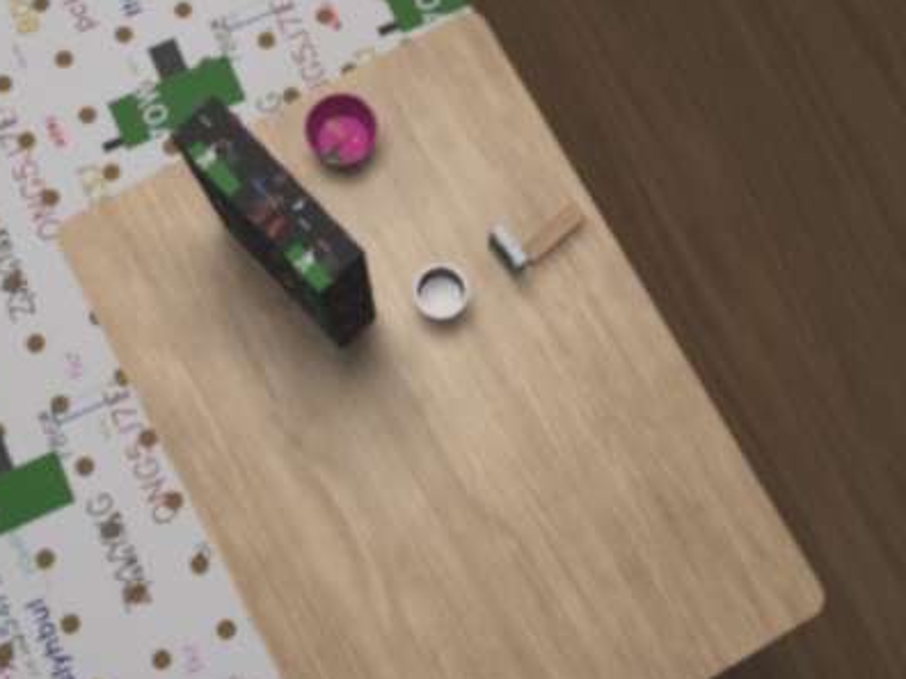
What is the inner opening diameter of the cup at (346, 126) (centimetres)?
5.1
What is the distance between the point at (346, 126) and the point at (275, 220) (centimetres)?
28.0
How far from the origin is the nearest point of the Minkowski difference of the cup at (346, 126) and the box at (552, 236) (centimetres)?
13.1
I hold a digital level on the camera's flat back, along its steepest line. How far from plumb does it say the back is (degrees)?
82
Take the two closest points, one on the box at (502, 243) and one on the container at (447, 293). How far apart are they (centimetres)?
3.2
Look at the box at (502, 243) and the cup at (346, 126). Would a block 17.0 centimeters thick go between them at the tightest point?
no
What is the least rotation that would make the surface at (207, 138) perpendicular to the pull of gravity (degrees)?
0
